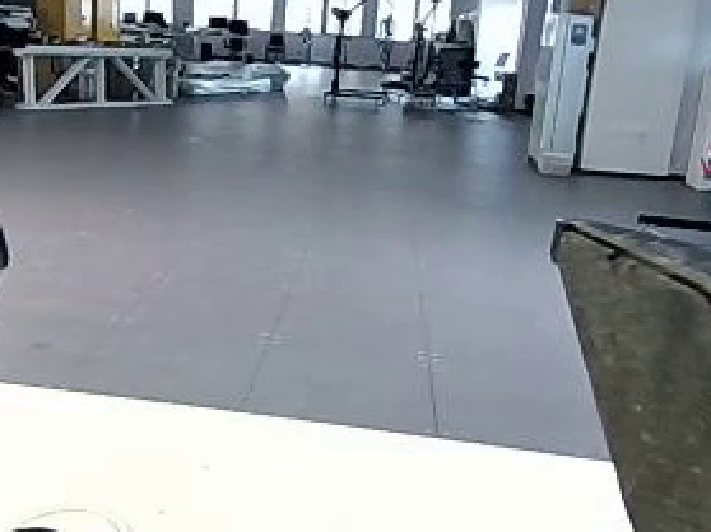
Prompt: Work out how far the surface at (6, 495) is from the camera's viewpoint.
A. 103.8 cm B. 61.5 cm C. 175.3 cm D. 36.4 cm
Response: D

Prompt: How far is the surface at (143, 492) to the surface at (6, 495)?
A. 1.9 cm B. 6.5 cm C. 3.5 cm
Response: B

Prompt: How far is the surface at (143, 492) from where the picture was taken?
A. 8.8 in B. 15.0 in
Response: B

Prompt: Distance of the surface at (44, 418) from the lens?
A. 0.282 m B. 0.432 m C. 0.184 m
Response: B

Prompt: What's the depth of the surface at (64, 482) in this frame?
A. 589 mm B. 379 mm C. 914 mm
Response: B

